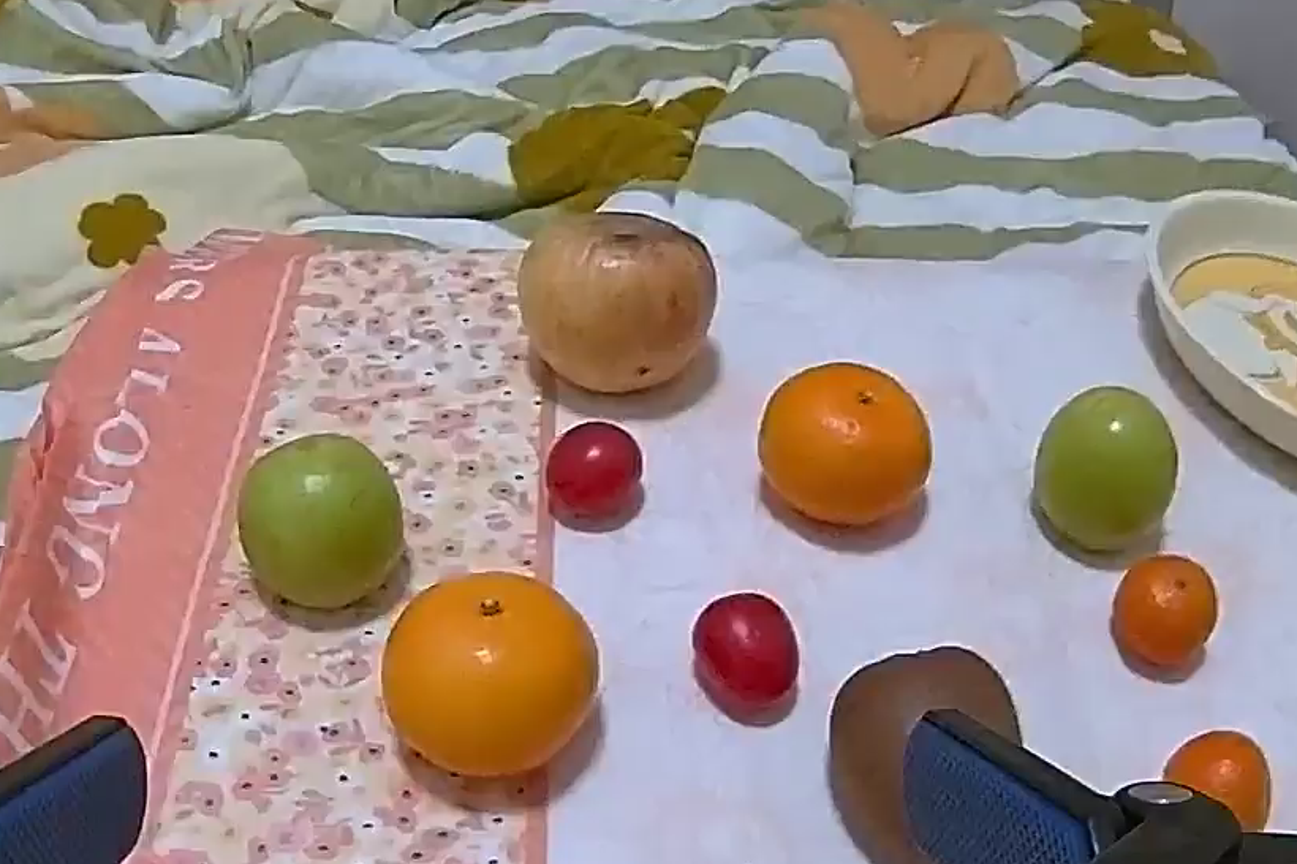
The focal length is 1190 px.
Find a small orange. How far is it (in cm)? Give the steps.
Position in the image: (843, 435)
Edges: (758, 444), (929, 444)
Size in pixels = 929 - 758 = 171 px
Actual size ≈ 5.7 cm
Distance = focal length × actual size / size in pixels = 1190 × 5.7 / 171 = 39.7 cm
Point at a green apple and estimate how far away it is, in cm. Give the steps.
Position in the image: (317, 522)
Edges: (293, 440), (347, 603)
Size in pixels = √((347 - 293)² + (603 - 440)²) = 172 px
Actual size ≈ 5.2 cm
Distance = focal length × actual size / size in pixels = 1190 × 5.2 / 172 = 36.0 cm
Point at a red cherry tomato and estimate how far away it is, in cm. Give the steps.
Position in the image: (739, 643)
Edges: (737, 594), (754, 709)
Size in pixels = √((754 - 737)² + (709 - 594)²) = 116 px
Actual size ≈ 3.4 cm
Distance = focal length × actual size / size in pixels = 1190 × 3.4 / 116 = 34.9 cm
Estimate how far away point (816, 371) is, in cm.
38.4
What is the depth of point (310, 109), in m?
1.010
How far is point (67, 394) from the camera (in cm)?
42.3
